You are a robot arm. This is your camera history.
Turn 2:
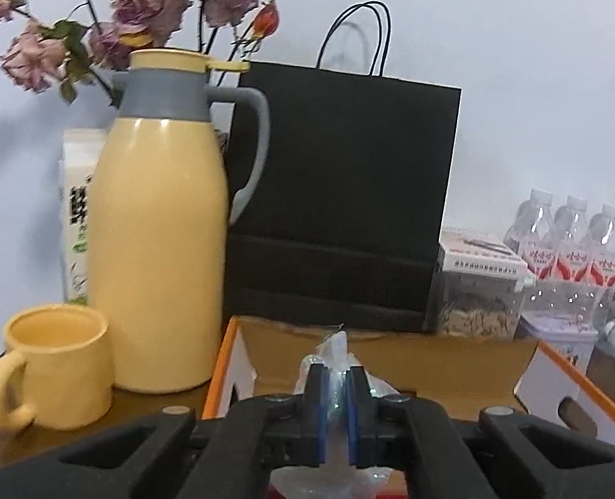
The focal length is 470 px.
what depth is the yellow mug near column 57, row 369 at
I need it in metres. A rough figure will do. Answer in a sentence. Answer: The yellow mug near column 57, row 369 sits 0.32 meters from the camera.
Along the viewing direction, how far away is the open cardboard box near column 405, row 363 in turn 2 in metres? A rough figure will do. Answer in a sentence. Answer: From where the picture was taken, the open cardboard box near column 405, row 363 in turn 2 is about 0.45 meters away.
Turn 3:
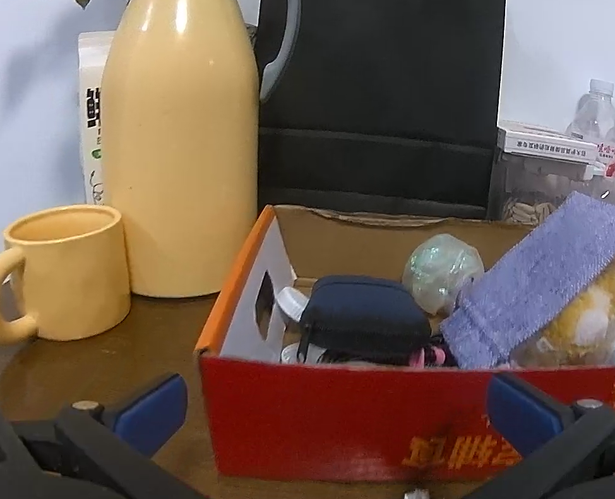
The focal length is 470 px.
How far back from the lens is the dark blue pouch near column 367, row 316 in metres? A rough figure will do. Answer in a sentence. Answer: The dark blue pouch near column 367, row 316 appears at a camera distance of 0.24 meters.
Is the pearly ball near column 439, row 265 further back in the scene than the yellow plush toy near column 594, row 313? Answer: yes
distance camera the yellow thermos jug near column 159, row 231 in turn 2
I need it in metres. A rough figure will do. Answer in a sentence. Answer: Seen from the camera, the yellow thermos jug near column 159, row 231 in turn 2 lies at a depth of 0.38 meters.
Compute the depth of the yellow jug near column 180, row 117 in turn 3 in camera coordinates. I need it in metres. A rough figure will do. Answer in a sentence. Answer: The estimated depth of the yellow jug near column 180, row 117 in turn 3 from the camera is 0.33 meters.
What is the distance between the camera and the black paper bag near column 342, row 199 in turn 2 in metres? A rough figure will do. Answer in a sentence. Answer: Along the camera's viewing axis, the black paper bag near column 342, row 199 in turn 2 is 0.52 meters out.
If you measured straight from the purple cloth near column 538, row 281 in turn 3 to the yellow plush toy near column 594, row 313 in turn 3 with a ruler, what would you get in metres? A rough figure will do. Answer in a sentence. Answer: As the crow flies, the purple cloth near column 538, row 281 in turn 3 to the yellow plush toy near column 594, row 313 in turn 3 is 0.04 meters.
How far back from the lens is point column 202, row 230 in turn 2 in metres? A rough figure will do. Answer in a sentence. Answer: The depth of point column 202, row 230 in turn 2 is 0.41 meters.
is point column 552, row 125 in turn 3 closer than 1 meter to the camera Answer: yes
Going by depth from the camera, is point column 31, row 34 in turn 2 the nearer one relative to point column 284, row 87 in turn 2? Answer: yes
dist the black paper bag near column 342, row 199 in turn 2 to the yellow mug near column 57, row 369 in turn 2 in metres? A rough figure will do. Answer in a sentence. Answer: Taking depth into account, the black paper bag near column 342, row 199 in turn 2 and the yellow mug near column 57, row 369 in turn 2 are 0.34 meters apart.
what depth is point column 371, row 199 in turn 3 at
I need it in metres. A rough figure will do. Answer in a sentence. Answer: The z-distance from the camera to point column 371, row 199 in turn 3 is 0.48 meters.
